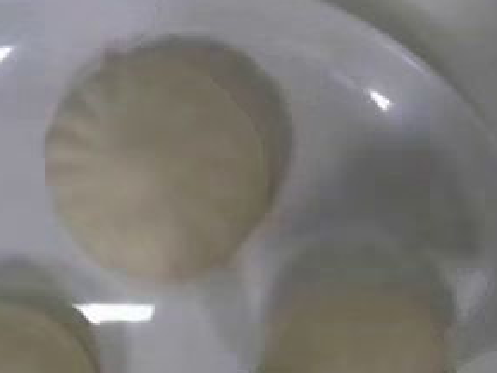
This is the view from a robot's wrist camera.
<question>Measure the width of the cream-white steamed bun at pixel (157, 160) from the image. (in cm)</question>
<answer>8 cm</answer>
<question>Checking: how far is the cream-white steamed bun at pixel (157, 160) from my camera right now? (in cm)</question>
<answer>20 cm</answer>
